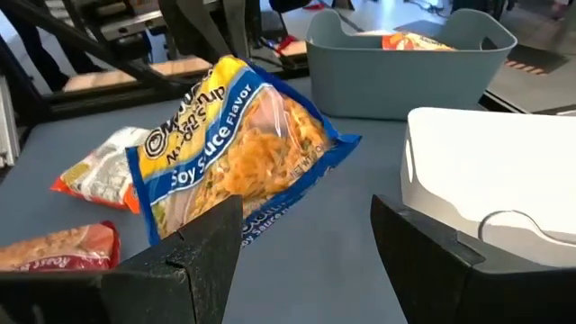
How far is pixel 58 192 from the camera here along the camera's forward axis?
370 mm

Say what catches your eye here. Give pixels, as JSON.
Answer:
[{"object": "packet", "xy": [236, 148]}]

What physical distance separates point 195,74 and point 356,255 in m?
0.46

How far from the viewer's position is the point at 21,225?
0.33m

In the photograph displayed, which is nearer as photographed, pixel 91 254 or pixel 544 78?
pixel 91 254

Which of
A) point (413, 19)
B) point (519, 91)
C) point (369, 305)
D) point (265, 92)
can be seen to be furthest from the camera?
point (413, 19)

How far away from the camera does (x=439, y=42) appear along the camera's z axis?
0.51 meters

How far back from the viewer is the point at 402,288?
0.09 meters

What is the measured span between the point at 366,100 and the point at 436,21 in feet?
10.92

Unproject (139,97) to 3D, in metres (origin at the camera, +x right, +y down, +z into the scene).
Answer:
(-0.261, -0.111, 0.519)

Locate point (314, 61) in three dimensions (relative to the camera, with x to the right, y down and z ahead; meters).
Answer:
(0.037, -0.135, 0.404)

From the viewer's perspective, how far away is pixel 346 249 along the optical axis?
29.3cm

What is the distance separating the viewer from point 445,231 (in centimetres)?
7.5

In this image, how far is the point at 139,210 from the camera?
330mm

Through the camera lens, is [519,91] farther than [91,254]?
Yes

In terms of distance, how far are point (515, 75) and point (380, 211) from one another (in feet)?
8.95

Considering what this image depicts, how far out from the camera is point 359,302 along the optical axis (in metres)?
0.25

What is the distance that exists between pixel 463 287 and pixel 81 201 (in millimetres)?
414
